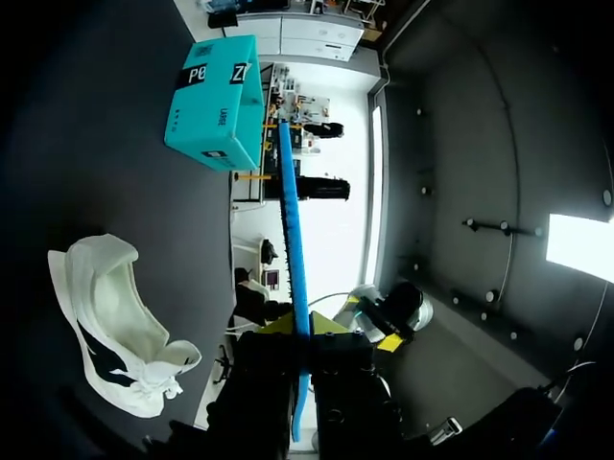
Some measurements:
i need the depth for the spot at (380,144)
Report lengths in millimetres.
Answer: Maybe 2892 millimetres.
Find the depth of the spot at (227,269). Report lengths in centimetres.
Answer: I'd estimate 91.3 centimetres.
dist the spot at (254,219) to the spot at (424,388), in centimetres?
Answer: They're about 406.5 centimetres apart.
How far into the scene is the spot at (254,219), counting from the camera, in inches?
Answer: The camera is 123.2 inches from the spot at (254,219).
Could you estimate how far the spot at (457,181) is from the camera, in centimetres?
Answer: 216.0 centimetres or so.
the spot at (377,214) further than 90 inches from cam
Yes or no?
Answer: yes
